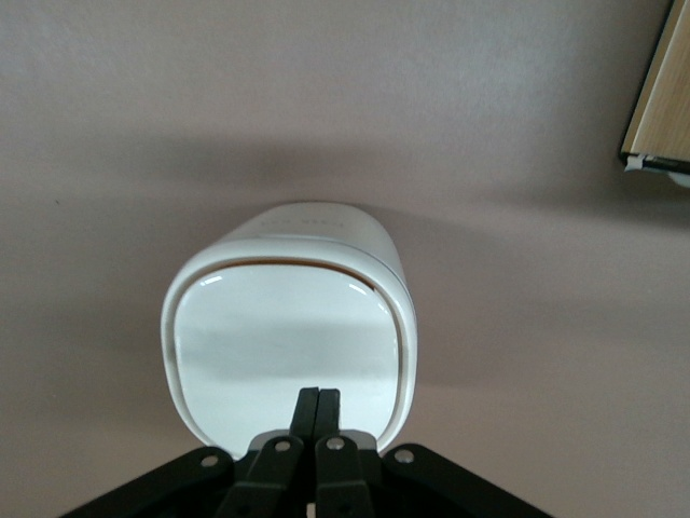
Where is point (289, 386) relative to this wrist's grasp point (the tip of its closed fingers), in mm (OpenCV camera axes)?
(-21, 11, 56)

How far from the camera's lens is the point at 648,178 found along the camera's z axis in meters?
0.299

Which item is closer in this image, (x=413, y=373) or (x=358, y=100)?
(x=413, y=373)

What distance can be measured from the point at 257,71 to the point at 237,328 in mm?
191

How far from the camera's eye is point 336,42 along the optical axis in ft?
0.934

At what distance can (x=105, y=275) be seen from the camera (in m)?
0.356

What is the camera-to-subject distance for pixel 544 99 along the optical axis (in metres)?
0.287

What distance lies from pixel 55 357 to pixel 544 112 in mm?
468

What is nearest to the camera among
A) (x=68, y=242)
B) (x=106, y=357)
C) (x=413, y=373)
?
(x=413, y=373)

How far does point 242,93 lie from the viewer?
0.300 metres

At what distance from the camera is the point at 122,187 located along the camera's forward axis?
0.329m

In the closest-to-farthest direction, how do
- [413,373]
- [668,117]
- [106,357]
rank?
[413,373], [668,117], [106,357]

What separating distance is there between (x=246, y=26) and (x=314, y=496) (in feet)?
0.952

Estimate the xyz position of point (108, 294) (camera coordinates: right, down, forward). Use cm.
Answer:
(-21.2, 3.0, 36.2)

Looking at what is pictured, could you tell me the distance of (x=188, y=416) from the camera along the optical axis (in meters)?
0.224

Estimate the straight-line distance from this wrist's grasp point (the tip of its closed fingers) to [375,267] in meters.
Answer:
0.068

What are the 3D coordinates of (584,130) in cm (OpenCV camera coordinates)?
(16.6, -9.2, 29.1)

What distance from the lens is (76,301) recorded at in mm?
367

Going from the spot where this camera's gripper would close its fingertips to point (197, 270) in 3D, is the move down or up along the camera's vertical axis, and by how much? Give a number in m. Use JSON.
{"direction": "up", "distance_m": 0.048}

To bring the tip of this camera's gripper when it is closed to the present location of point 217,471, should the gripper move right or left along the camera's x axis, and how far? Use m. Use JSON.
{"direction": "left", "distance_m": 0.023}

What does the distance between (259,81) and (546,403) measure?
356 mm

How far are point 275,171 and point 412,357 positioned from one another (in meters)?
0.182

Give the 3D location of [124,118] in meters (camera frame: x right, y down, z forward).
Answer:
(-0.170, -0.107, 0.312)

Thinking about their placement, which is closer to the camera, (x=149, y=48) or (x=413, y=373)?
(x=413, y=373)

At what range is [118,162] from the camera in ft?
1.060

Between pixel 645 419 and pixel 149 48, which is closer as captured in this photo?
pixel 149 48
